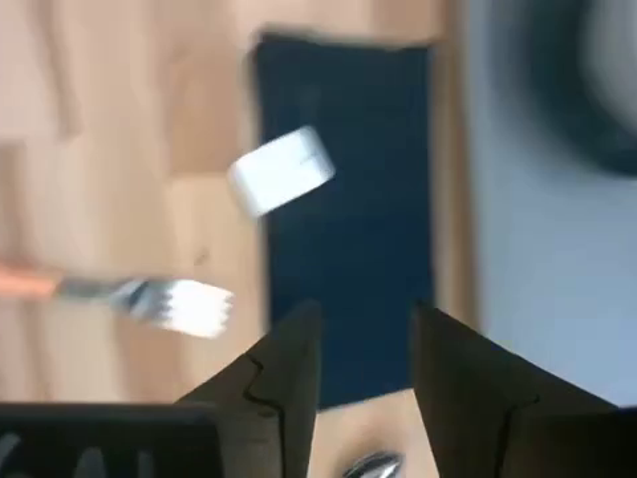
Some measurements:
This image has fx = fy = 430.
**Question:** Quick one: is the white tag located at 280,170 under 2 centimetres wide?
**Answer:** nope

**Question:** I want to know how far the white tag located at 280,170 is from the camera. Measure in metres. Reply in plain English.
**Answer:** The camera sees the white tag located at 280,170 at a depth of 0.254 metres.

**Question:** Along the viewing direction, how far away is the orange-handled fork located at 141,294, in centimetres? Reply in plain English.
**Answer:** In this image, the depth of the orange-handled fork located at 141,294 is roughly 24.8 centimetres.

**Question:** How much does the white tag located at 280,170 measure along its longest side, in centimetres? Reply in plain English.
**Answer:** Measured end to end, the white tag located at 280,170 is approximately 6.1 centimetres.

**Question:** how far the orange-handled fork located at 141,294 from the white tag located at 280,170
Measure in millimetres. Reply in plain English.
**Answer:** The distance of the orange-handled fork located at 141,294 from the white tag located at 280,170 is about 107 millimetres.

